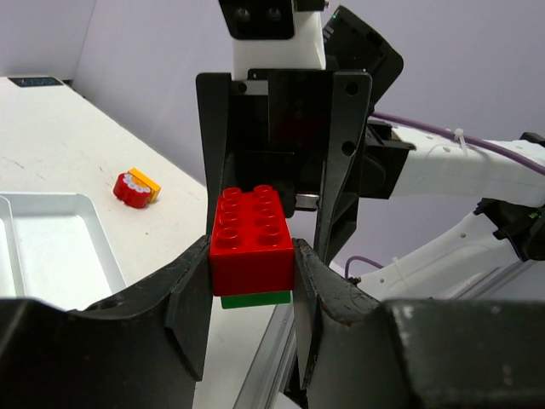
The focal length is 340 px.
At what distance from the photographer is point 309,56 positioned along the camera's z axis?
0.679 feet

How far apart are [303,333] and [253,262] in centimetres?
3.2

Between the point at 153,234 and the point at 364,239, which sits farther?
the point at 364,239

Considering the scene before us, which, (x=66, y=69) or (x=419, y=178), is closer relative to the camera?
(x=419, y=178)

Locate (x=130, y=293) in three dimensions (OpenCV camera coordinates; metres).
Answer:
(-0.034, 0.022, 0.084)

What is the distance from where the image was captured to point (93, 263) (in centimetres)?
45.8

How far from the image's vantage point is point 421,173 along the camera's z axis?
321 mm

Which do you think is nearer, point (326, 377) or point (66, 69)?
point (326, 377)

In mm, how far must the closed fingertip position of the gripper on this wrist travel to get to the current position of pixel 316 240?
43

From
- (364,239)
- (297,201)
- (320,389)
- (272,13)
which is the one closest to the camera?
(320,389)

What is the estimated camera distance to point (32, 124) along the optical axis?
603mm

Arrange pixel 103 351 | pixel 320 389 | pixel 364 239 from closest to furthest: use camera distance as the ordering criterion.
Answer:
1. pixel 103 351
2. pixel 320 389
3. pixel 364 239

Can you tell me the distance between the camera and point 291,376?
49.8 centimetres

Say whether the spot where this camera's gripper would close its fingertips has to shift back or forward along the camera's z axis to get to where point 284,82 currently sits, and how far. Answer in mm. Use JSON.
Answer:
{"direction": "forward", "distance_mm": 54}

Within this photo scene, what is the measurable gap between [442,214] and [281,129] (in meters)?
0.609

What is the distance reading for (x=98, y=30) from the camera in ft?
2.489

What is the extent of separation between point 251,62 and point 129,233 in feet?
1.344

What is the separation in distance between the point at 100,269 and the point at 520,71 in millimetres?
734

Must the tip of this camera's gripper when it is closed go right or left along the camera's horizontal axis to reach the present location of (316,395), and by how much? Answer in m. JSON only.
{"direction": "right", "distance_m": 0.017}

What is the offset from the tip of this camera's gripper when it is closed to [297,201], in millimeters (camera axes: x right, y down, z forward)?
(28, -21, 91)

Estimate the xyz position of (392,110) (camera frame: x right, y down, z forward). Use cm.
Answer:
(24.2, -18.7, 64.0)

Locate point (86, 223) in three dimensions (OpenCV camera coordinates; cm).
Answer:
(-26.9, 2.4, 49.7)

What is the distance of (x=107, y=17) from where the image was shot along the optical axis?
74.2 centimetres

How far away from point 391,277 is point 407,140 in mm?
211

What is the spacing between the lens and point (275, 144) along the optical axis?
221 millimetres

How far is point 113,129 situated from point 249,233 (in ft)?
2.318

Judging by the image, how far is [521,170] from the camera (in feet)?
1.103
